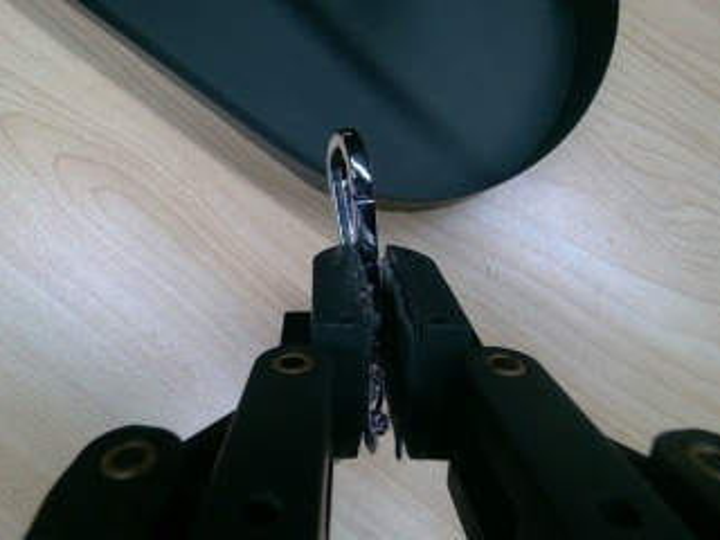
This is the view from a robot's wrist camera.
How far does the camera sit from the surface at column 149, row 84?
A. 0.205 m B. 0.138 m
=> A
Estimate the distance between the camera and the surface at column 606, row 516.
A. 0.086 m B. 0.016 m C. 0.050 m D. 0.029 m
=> C
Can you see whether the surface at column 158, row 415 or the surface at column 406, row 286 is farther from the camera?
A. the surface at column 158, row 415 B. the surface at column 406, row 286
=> A
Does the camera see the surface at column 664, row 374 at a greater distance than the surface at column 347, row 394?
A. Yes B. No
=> A
